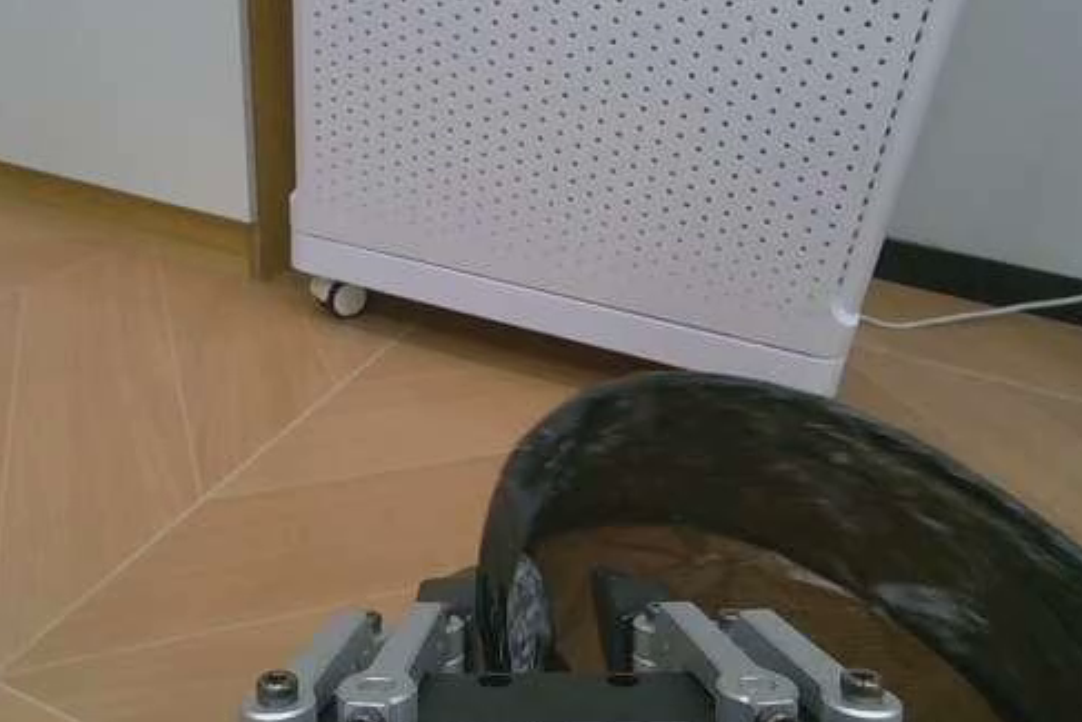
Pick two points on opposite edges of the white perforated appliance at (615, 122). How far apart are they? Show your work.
Actual span ~ 53.3 cm
Opposite edges: (298, 122), (918, 122)
Span in the image = 918 - 298 = 620 px
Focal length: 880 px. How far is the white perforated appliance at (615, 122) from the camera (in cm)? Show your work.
Distance from the camera = focal length * actual span / span in the image = 880 * 53.3 / 620 = 75.7 cm
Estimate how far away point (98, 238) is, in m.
1.023
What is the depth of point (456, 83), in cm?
75.3
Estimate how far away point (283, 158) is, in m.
0.924
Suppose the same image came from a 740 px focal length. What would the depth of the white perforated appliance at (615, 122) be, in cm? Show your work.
Distance from the camera = focal length * actual span / span in the image = 740 * 53.3 / 620 = 63.6 cm
